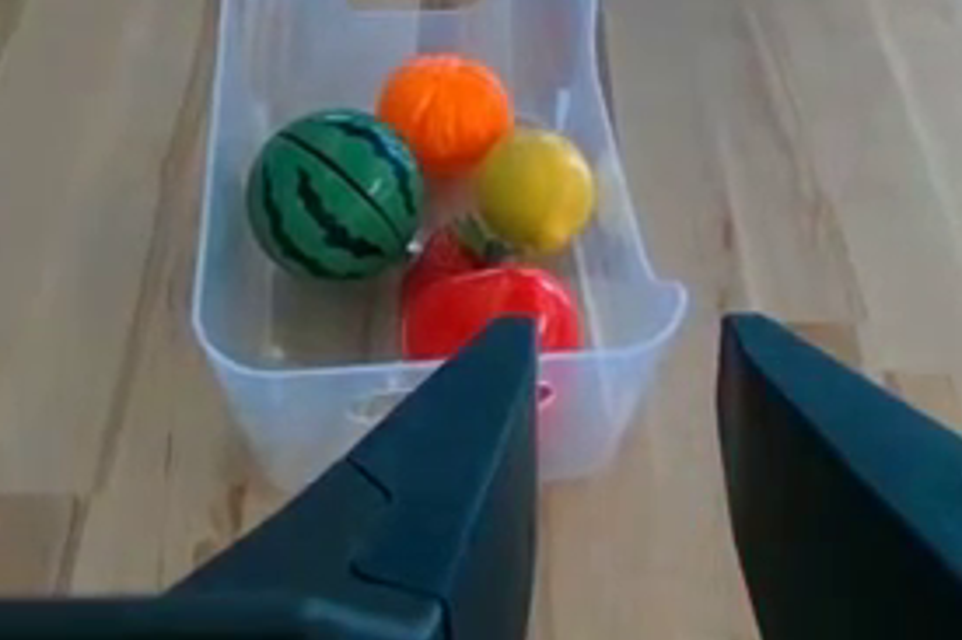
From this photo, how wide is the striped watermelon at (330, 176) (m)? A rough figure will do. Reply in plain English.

To grasp the striped watermelon at (330, 176), the gripper must open about 0.06 m.

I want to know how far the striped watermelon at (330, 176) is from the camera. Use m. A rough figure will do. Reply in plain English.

The striped watermelon at (330, 176) has a depth from the camera of 0.39 m.

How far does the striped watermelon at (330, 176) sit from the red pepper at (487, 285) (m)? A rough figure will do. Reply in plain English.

distance from the red pepper at (487, 285) to the striped watermelon at (330, 176) is roughly 0.07 m

